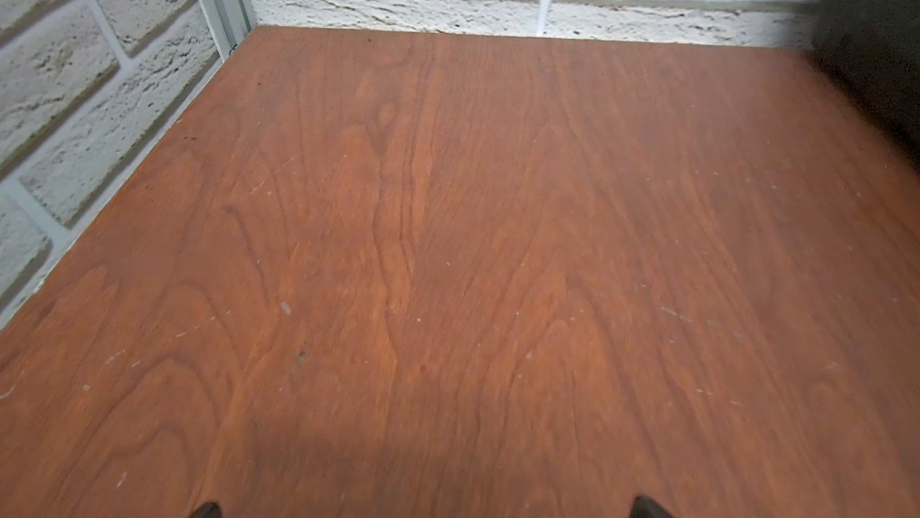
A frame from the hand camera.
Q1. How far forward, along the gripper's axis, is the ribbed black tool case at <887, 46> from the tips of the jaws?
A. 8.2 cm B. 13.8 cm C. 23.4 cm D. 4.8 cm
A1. C

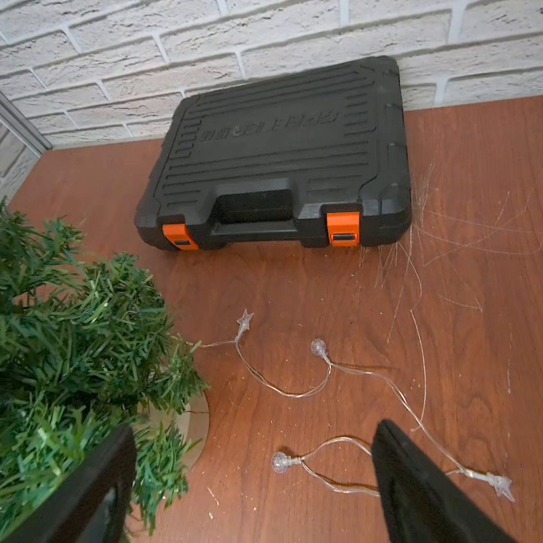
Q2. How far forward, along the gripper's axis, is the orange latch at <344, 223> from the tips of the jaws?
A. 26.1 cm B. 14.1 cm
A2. A

